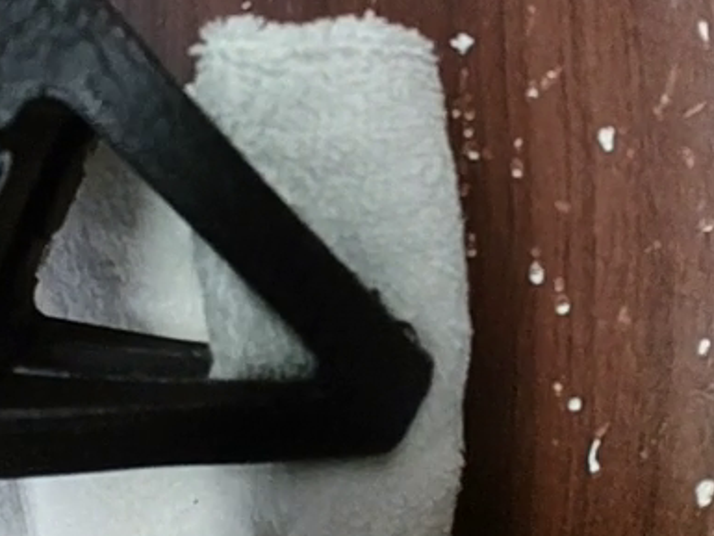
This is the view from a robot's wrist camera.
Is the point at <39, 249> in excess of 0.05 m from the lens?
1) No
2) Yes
2)
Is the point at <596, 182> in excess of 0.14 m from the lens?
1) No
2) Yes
1)
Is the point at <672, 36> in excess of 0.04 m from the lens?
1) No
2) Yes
2)
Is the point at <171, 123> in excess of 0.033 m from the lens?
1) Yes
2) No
1)
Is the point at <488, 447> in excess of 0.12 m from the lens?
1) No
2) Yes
1)
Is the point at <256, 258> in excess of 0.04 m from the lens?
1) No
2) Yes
2)
